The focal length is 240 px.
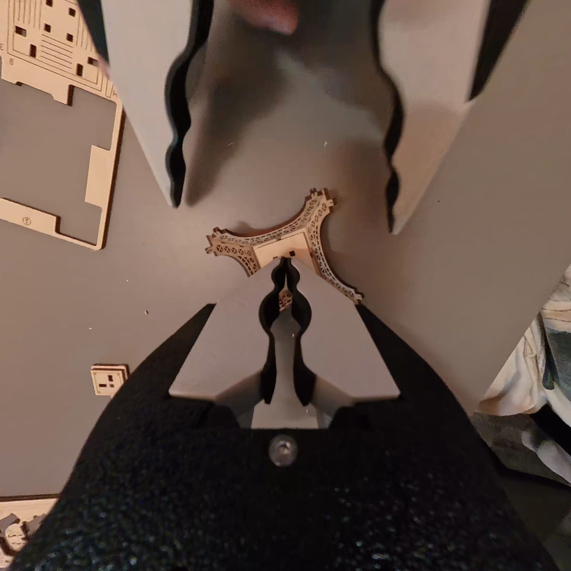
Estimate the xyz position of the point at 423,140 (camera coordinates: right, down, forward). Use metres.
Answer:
(0.050, -0.052, 0.086)

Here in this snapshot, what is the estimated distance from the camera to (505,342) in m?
0.187

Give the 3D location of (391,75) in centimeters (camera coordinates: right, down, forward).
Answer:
(3.3, -6.5, 7.4)

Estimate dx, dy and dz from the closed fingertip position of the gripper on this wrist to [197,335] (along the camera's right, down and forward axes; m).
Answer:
(-0.030, 0.032, -0.070)

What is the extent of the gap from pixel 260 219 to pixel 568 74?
0.643 feet

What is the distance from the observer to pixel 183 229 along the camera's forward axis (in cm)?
15.7

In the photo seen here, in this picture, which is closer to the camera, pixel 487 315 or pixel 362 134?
pixel 362 134

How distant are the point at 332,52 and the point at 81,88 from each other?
0.140 meters

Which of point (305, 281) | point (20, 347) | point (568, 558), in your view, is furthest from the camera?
point (568, 558)

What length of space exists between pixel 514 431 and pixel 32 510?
5.586 ft

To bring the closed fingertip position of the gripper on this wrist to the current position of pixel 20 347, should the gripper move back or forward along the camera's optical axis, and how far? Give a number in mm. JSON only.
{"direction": "forward", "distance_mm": 25}

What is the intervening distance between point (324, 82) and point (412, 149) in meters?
0.084

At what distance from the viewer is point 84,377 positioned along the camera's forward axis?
0.186m

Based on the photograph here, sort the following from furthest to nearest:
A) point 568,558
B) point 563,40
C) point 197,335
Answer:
1. point 568,558
2. point 563,40
3. point 197,335

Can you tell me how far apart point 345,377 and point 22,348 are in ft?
0.787

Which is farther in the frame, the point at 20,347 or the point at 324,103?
the point at 20,347

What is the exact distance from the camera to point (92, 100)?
0.136 meters

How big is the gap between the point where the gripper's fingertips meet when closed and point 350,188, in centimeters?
6.3

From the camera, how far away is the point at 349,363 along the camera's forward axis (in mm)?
73

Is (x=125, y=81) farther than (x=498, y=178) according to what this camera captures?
No

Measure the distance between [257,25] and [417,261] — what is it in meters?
0.167

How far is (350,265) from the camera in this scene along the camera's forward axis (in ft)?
0.549

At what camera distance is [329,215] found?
0.516 feet

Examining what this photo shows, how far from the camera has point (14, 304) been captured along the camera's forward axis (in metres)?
0.168

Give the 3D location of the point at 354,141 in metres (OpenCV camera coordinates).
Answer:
(0.042, -0.087, 0.145)

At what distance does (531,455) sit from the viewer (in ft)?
3.944

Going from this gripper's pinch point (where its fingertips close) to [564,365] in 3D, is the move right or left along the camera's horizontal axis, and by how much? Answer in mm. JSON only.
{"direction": "right", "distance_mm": 228}
